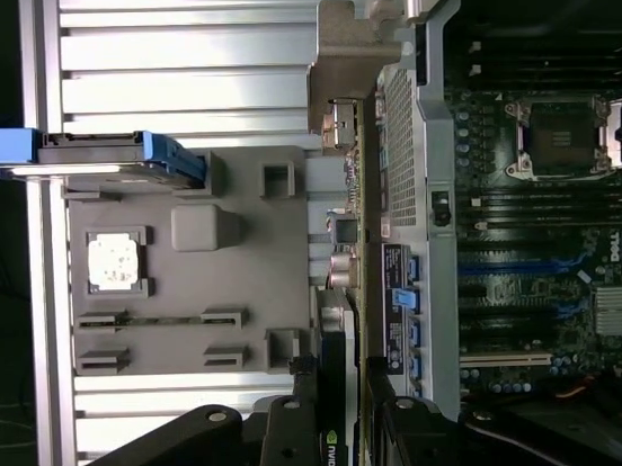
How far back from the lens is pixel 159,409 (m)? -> 0.420
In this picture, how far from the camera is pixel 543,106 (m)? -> 0.395
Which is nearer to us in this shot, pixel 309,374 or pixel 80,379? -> pixel 309,374
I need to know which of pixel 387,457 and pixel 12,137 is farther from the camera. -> pixel 12,137
